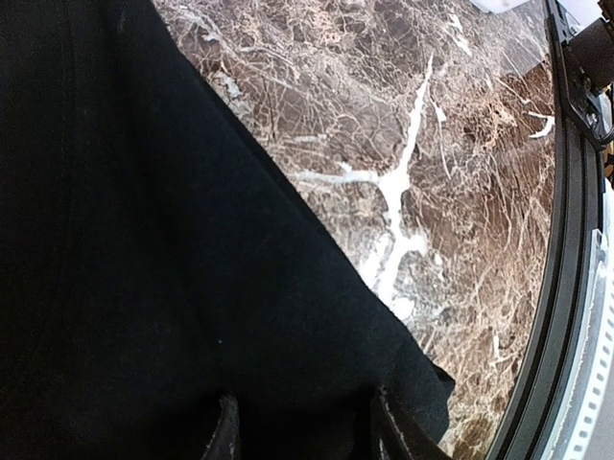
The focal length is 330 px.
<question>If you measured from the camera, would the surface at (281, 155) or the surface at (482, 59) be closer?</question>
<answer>surface at (281, 155)</answer>
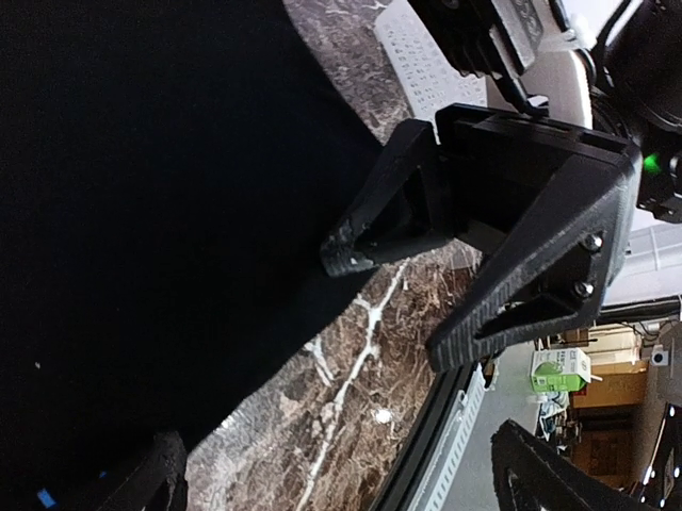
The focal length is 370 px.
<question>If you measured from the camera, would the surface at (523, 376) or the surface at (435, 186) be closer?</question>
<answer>surface at (435, 186)</answer>
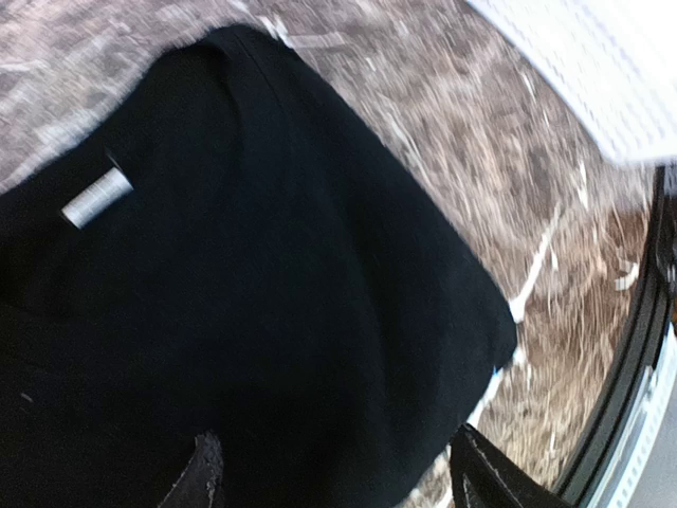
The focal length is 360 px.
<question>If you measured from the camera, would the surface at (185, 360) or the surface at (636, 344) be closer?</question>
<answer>surface at (185, 360)</answer>
